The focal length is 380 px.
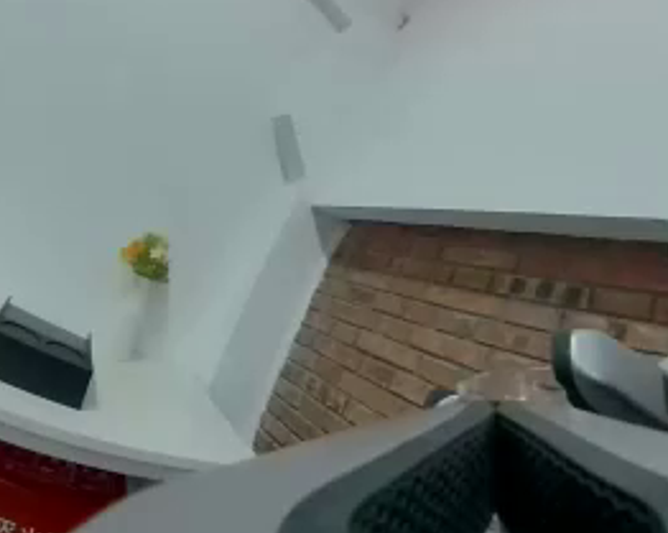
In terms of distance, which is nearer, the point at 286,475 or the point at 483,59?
the point at 286,475

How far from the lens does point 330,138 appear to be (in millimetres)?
1281

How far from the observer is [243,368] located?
1228 millimetres

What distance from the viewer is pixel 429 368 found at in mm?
844

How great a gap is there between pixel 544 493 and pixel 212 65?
1.377m

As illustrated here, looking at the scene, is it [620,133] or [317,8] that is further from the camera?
[317,8]

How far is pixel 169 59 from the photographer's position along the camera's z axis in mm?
1120

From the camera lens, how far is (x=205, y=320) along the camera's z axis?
51.32 inches

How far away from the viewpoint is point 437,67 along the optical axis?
110.3cm

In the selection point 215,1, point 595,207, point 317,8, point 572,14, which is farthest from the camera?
point 317,8

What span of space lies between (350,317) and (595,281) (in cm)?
68.4

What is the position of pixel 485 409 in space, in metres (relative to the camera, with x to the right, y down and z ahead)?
(0.039, 0.041, 0.098)

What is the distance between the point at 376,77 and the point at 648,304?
1.202 m

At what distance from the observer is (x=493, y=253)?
83.0cm

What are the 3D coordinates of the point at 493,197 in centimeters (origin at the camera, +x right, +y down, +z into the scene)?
(30.7, -13.6, 71.0)

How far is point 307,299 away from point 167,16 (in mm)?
974

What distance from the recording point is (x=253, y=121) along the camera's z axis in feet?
4.249

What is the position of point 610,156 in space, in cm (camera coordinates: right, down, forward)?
(47.3, -19.4, 53.6)

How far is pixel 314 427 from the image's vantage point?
1057 mm

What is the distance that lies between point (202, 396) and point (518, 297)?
0.883 m

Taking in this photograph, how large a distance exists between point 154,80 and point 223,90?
21.4cm

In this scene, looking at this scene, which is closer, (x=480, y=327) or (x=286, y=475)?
(x=286, y=475)

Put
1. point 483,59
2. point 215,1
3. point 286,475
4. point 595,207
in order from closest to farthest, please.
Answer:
point 286,475 → point 595,207 → point 483,59 → point 215,1
